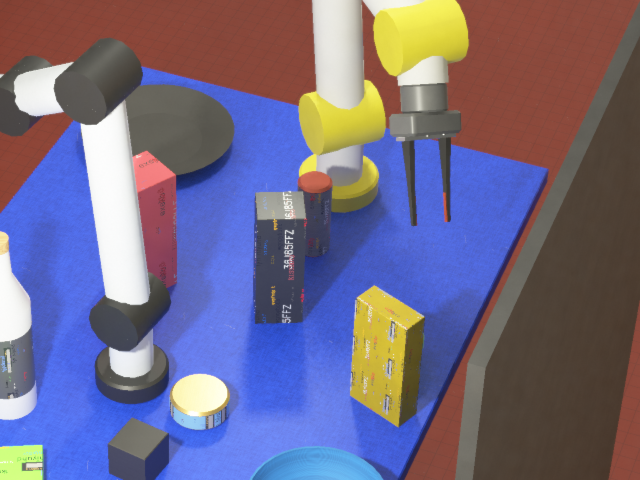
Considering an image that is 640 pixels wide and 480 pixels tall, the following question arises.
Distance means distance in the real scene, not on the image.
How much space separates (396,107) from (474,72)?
0.252 m

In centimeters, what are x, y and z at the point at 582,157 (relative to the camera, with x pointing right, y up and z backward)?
(31.5, 9.9, -257.6)

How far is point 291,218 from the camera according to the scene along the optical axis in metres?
3.068

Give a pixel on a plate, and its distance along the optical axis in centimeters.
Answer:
(178, 126), 355.2 centimeters

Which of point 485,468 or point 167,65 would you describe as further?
point 167,65

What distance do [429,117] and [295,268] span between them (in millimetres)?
294

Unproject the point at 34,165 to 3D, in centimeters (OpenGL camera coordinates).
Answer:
(-66.4, 17.3, -499.1)

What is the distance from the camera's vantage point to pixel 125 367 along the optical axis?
3.034 m

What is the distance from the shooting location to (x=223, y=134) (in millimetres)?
3518

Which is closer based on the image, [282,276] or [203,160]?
[282,276]

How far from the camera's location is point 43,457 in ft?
9.719

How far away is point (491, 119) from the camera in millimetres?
5190

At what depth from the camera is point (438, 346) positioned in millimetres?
3169

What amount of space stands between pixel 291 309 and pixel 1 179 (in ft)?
6.280

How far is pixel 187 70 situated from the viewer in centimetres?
530.2

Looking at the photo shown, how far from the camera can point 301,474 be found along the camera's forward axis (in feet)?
9.613

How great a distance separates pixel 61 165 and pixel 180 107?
24.0cm
